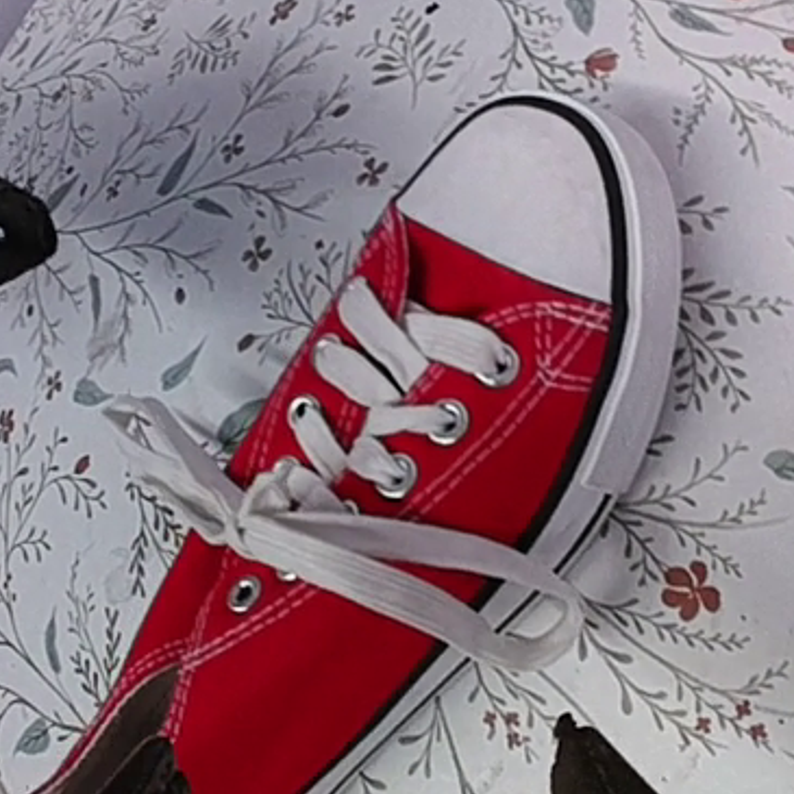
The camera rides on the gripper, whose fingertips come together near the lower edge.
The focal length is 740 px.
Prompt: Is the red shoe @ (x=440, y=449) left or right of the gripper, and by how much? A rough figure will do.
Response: Right 16 mm

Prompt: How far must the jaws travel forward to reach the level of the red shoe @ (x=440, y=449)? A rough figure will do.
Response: 73 mm

